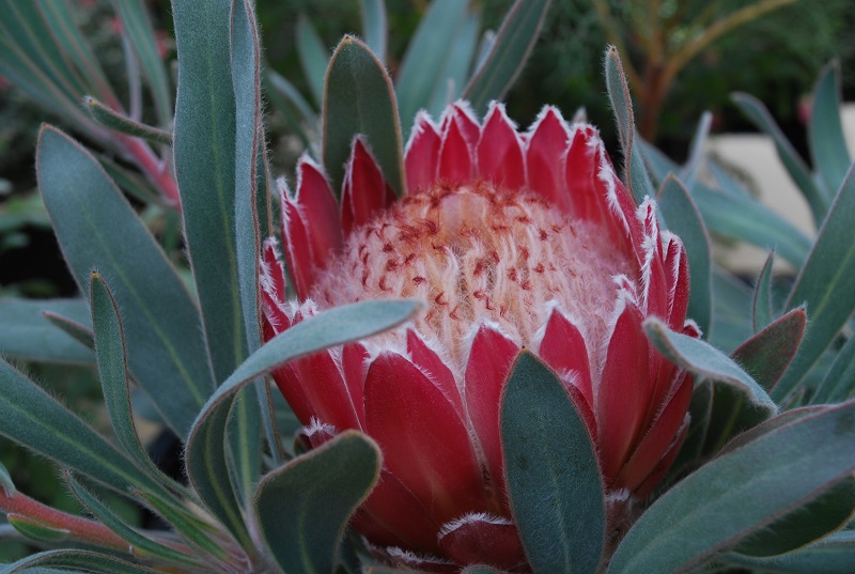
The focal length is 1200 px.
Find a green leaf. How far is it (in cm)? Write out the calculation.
Location: (128, 277)
Opposite edges: (45, 127), (199, 407)
Size in the image = √((199 - 45)² + (407 - 127)²) = 320 px
True size ≈ 6.3 cm
Depth = focal length × true size / size in the image = 1200 × 6.3 / 320 = 23.6 cm
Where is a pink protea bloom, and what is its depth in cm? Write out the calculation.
Location: (480, 311)
Opposite edges: (445, 568), (502, 109)
Size in the image = √((502 - 445)² + (568 - 109)²) = 463 px
True size ≈ 7.9 cm
Depth = focal length × true size / size in the image = 1200 × 7.9 / 463 = 20.5 cm
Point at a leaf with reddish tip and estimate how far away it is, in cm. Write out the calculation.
Location: (360, 113)
Opposite edges: (346, 36), (399, 195)
Size in the image = √((399 - 346)² + (195 - 36)²) = 168 px
True size ≈ 3.2 cm
Depth = focal length × true size / size in the image = 1200 × 3.2 / 168 = 22.9 cm
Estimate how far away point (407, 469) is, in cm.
19.1
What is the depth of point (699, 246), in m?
0.238
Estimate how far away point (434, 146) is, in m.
0.237
